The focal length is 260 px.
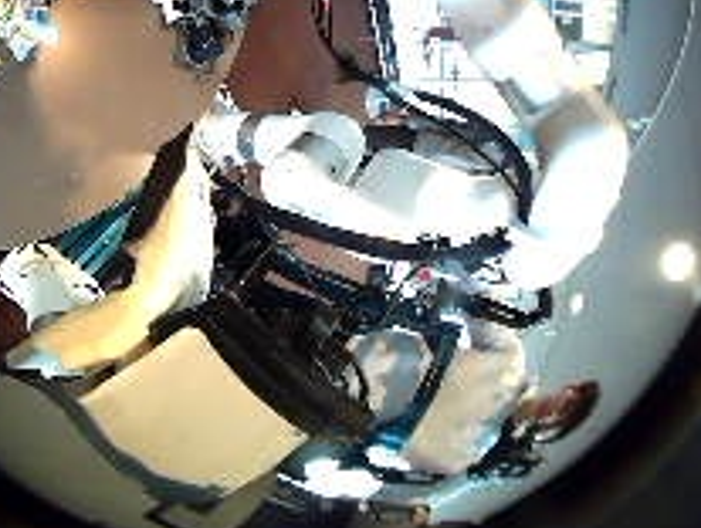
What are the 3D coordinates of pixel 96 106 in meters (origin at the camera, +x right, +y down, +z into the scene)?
(-0.315, -0.143, 0.180)

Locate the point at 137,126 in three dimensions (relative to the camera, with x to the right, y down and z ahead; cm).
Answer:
(-29.3, -14.9, 24.4)

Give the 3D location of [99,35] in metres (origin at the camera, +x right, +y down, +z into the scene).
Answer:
(-0.302, -0.219, 0.122)

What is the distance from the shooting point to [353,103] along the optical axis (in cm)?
241.5

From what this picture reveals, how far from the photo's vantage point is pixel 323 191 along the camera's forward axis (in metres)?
0.277

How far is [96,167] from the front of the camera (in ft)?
0.748

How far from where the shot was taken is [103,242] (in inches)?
13.99

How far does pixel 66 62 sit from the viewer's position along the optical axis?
113 millimetres

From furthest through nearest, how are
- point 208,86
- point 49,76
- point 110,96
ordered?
1. point 208,86
2. point 110,96
3. point 49,76

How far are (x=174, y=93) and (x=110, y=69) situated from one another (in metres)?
0.109

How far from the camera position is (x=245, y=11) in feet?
0.667

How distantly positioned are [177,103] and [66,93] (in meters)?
0.171

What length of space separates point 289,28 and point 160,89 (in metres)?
1.580

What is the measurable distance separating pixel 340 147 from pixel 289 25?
1636 millimetres

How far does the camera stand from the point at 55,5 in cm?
5.3

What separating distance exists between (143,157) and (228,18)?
0.244 meters

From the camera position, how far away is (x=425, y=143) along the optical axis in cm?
132.2

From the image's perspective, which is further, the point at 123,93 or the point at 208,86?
the point at 208,86

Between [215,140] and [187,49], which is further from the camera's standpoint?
[215,140]

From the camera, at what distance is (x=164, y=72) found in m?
0.227

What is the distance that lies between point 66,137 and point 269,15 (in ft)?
5.082

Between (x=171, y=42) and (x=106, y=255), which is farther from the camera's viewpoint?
(x=106, y=255)

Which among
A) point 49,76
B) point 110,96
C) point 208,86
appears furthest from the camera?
point 208,86
